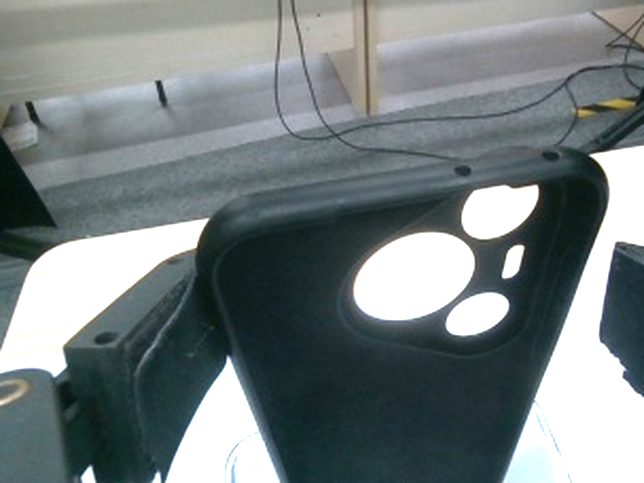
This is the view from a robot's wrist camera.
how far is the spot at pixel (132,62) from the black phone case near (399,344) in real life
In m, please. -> Approx. 1.350 meters.
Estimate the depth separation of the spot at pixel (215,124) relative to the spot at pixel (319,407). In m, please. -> Approx. 1.534 meters.
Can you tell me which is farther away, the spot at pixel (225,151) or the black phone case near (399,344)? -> The spot at pixel (225,151).
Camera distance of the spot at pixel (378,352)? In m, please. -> Approx. 0.093 meters.
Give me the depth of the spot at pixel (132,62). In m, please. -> Approx. 1.246 meters.
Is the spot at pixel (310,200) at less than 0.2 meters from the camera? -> Yes.
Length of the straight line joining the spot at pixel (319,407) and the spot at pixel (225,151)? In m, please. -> Approx. 1.507 meters.
